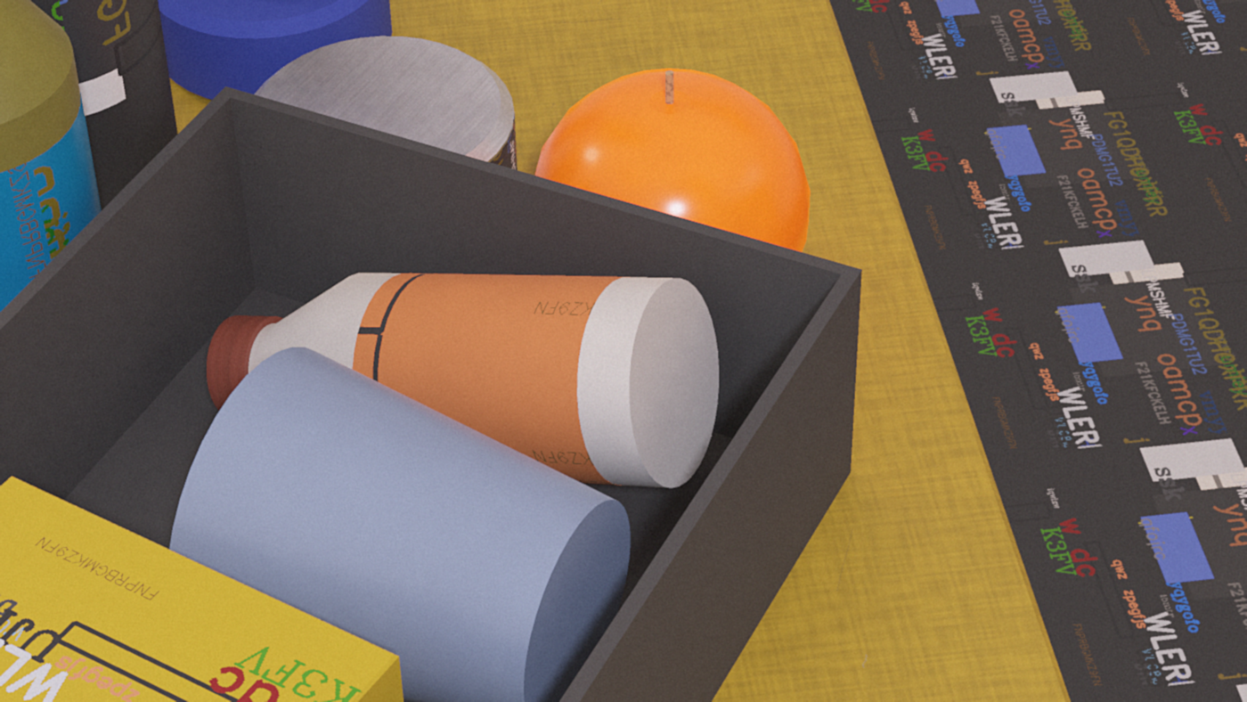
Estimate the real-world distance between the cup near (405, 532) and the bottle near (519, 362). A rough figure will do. Approximately 8 centimetres.
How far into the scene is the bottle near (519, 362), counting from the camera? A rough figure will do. Approximately 73 centimetres.
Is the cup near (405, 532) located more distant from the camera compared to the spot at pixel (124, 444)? No.
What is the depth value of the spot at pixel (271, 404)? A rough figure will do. 69 centimetres, roughly.
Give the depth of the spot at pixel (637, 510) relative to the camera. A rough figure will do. The spot at pixel (637, 510) sits about 78 centimetres away.
